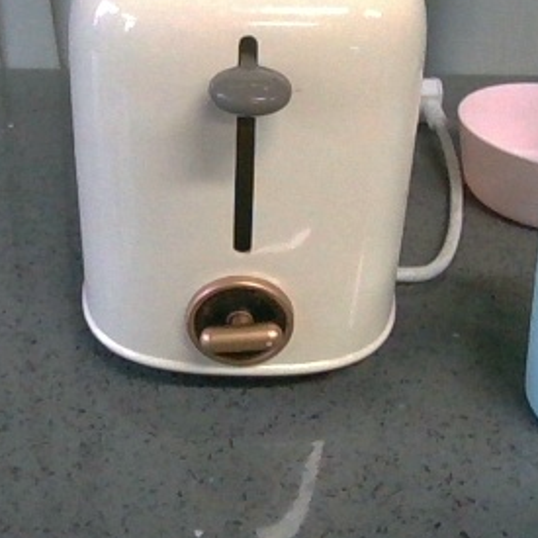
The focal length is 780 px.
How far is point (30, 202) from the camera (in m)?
0.445
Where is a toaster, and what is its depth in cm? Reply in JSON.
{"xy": [247, 79], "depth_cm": 22.5}
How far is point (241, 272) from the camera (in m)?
0.277
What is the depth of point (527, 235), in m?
0.414
